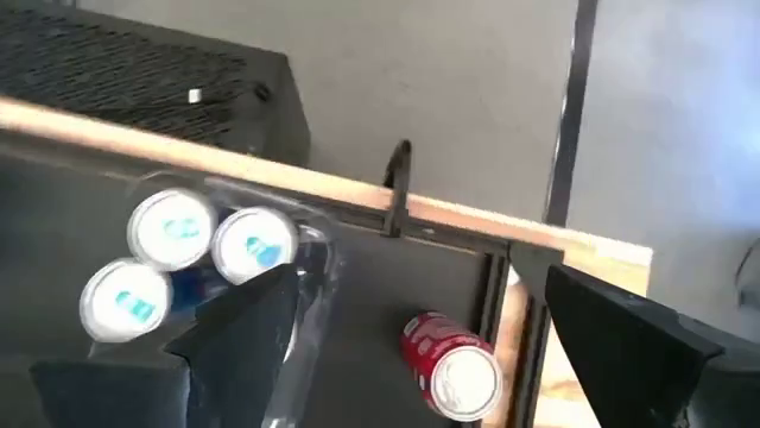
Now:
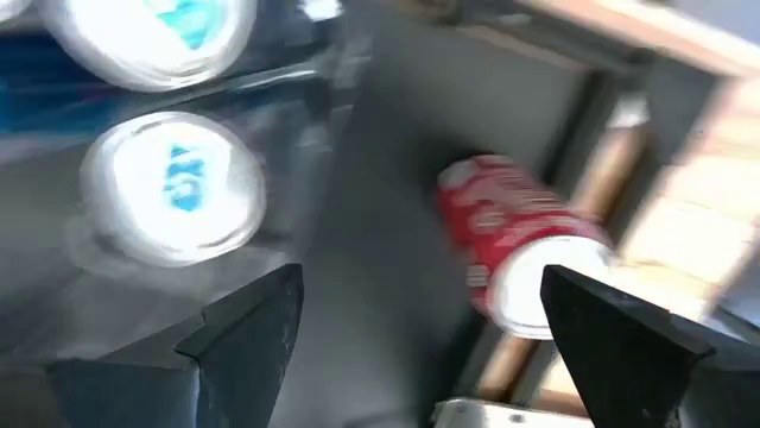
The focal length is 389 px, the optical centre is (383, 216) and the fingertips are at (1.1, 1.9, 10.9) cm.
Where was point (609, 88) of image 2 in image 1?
[496, 264]
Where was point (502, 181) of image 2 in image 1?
[434, 324]
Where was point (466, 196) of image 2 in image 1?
[414, 337]
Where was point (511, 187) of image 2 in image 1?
[437, 326]
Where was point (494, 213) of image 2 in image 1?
[428, 342]
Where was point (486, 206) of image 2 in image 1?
[424, 339]
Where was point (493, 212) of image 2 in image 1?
[427, 341]
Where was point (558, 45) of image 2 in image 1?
[460, 242]
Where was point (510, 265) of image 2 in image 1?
[438, 371]
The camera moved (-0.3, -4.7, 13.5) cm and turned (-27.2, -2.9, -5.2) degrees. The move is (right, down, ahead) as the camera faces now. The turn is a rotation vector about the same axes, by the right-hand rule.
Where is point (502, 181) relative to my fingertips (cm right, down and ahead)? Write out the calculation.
In image 1: (434, 324)
Lens distortion: small
With the camera's turn undone = (434, 324) rotated by (27.2, 2.9, 5.2) degrees = (452, 141)
Shift in x = 452 - 502 = -50 px
Pixels from centre = 452 - 383 = 69 px
Depth = (focal length * move right - pixels from centre * move ahead) / shift = (389 * (-0.3) - 69 * 13.5) / (-50) = (-116.7 - 931.5) / (-50) = -1048.2 / (-50) = 21.0 cm
Right of the camera = (x - centre x) * depth / focal length = (502 - 383) * 21.0 / 389 = 6.4 cm
Down from the camera = (y - centre y) * depth / focal length = (181 - 216) * 21.0 / 389 = -1.9 cm
From the fingertips = (right, down, depth) - fingertips = (6.4, -1.9, 21.0) - (1.1, 1.9, 10.9) = (5.3, -3.8, 10.1) cm
Between the fingers? no
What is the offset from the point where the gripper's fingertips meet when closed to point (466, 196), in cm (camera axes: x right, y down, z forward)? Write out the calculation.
In image 1: (414, 337)
Lens distortion: small
With the camera's turn undone = (414, 337) rotated by (27.2, 2.9, 5.2) degrees = (430, 151)
Shift in y = 151 - 196 = -45 px
Pixels from centre = 151 - 216 = -65 px
Depth = (focal length * move down - pixels from centre * move ahead) / shift = (389 * (-4.7) - (-65) * 13.5) / (-45) = (-1828.3 - (-877.5)) / (-45) = -950.8 / (-45) = 21.1 cm
Right of the camera = (x - centre x) * depth / focal length = (466 - 383) * 21.1 / 389 = 4.5 cm
Down from the camera = (y - centre y) * depth / focal length = (196 - 216) * 21.1 / 389 = -1.1 cm
From the fingertips = (right, down, depth) - fingertips = (4.5, -1.1, 21.1) - (1.1, 1.9, 10.9) = (3.4, -3.0, 10.2) cm
Between the fingers? no
